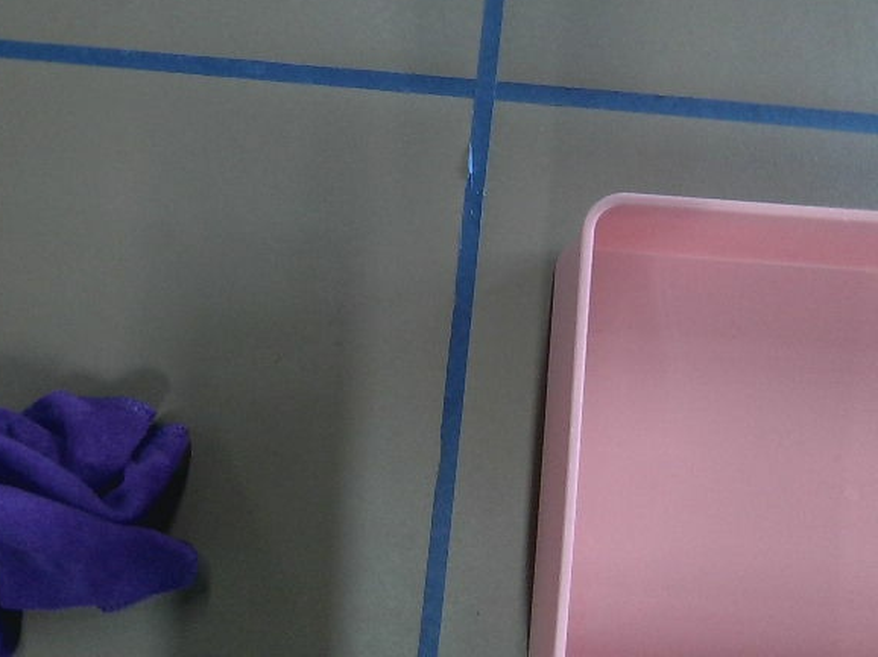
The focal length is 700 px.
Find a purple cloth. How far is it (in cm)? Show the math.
Position in the image: (34, 512)
Endpoints: (38, 400), (53, 609)
Span in pixels = sqrt((53 - 38)^2 + (609 - 400)^2) = 210 px
Actual span ≈ 9.9 cm
Distance = focal length * actual span / span in pixels = 700 * 9.9 / 210 = 33.0 cm
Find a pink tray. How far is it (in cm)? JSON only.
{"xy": [710, 443], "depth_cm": 35.9}
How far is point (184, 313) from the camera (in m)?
0.38
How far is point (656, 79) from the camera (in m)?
0.37
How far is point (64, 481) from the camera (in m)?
0.33
